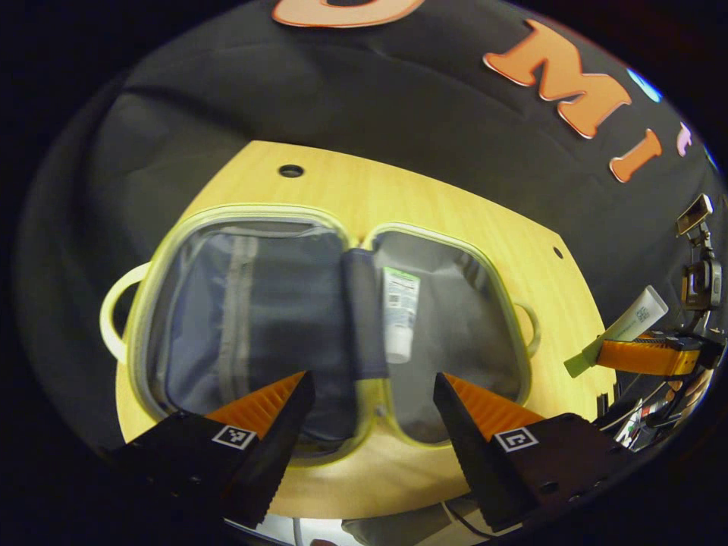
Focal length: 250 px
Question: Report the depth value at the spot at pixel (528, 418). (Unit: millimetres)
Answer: Somewhere near 69 mm.

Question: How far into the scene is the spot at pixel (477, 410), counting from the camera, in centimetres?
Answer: The depth is 8.7 cm.

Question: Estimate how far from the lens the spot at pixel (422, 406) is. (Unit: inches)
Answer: Estimated at 10.0 in.

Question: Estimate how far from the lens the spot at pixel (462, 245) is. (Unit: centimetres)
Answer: Roughly 36.0 cm.

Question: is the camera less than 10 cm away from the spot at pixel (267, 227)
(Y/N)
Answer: N

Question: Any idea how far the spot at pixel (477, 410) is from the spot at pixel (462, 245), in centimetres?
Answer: Looks like 31.7 cm.

